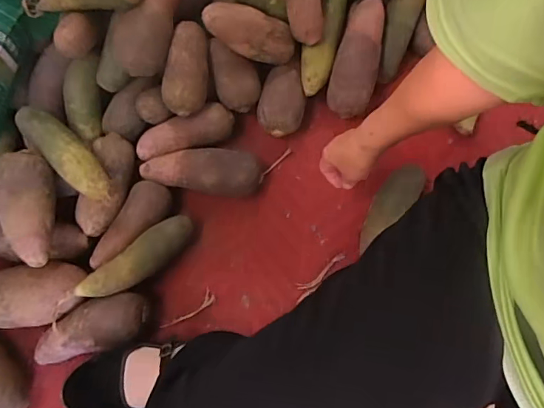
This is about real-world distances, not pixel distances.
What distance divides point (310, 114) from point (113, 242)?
386mm

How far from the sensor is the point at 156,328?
0.68m

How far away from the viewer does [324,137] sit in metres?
0.76

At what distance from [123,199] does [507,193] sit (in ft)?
1.86

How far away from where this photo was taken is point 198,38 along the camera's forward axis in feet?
2.29

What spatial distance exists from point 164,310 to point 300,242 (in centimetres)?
24.4

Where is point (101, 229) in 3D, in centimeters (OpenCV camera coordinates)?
(-27.1, 4.1, 70.7)

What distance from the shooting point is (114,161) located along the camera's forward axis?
0.71 m

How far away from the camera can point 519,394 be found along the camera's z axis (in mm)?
310

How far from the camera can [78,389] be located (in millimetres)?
576

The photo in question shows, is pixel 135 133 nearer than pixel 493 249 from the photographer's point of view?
No

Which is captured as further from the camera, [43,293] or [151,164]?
[151,164]

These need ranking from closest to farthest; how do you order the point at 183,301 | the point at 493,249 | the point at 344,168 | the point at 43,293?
1. the point at 493,249
2. the point at 344,168
3. the point at 43,293
4. the point at 183,301

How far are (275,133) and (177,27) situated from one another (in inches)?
8.87

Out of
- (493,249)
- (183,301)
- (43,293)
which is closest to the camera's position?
(493,249)

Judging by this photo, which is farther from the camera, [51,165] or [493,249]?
[51,165]

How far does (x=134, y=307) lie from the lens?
2.104 feet

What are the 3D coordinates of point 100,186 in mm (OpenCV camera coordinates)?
(-255, -26, 662)

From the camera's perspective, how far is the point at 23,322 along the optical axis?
655 millimetres

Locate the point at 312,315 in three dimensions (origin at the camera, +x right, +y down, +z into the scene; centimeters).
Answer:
(3.2, 8.7, 34.4)

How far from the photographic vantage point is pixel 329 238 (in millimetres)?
733

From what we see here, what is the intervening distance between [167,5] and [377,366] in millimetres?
607

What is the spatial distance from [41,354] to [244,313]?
30.4 cm
